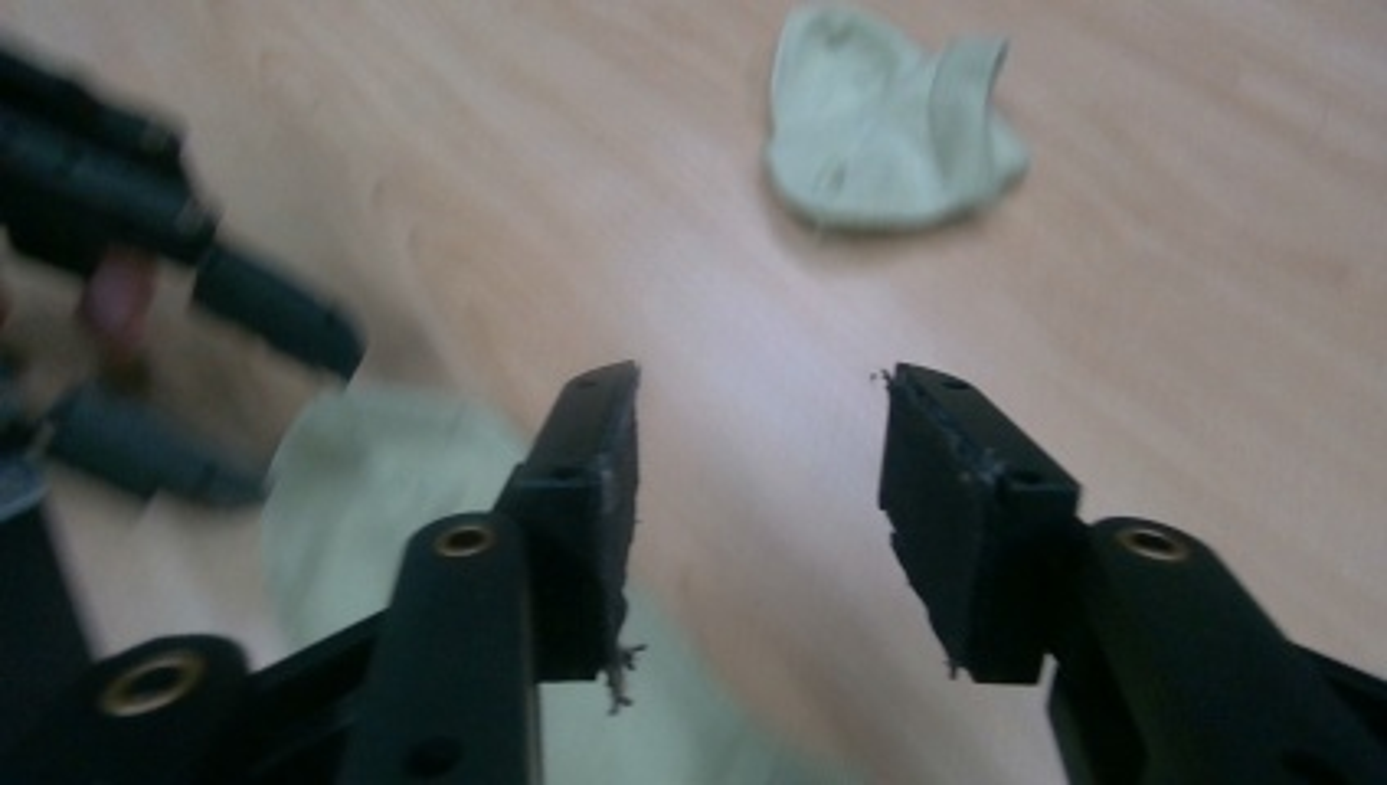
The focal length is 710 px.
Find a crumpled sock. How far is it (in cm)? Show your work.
Pixel: (891, 122)
Opposite edges: (770, 117), (1002, 117)
Size in pixels = 1002 - 770 = 232 px
Real size ≈ 8.6 cm
Distance = focal length * real size / size in pixels = 710 * 8.6 / 232 = 26.3 cm
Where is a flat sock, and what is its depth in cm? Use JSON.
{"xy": [374, 492], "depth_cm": 19.6}
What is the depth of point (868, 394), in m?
0.210
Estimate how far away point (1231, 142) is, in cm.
25.7
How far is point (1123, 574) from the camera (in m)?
0.065
